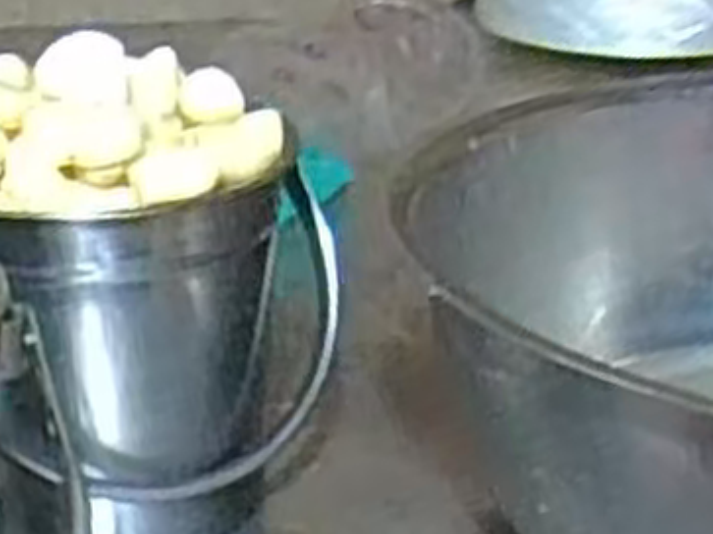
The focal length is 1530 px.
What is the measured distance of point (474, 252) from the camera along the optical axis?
556mm

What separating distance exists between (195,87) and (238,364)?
0.093 meters

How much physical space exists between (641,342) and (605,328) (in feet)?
0.073

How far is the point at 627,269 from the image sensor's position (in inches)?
21.78

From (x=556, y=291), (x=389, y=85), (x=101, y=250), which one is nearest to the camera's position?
(x=101, y=250)

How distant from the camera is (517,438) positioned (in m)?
0.480

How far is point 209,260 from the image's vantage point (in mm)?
503

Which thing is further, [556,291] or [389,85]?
[389,85]

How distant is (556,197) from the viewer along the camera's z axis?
551 mm

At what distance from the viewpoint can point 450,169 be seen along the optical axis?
0.570m

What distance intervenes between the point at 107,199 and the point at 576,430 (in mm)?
158

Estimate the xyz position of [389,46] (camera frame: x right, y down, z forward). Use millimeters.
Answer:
(19, -122, 862)

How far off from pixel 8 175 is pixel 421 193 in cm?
17.0

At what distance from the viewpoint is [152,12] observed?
1281 mm

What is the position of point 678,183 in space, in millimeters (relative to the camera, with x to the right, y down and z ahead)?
(123, -32, 580)

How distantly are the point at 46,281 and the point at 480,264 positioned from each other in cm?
15.7

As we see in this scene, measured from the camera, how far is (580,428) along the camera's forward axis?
0.466 m

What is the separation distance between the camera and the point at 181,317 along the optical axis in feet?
1.657

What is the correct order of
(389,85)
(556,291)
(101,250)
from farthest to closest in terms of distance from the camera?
(389,85), (556,291), (101,250)

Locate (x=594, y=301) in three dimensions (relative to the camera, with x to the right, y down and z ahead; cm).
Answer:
(8.5, 1.2, 54.2)

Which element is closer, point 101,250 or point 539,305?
point 101,250
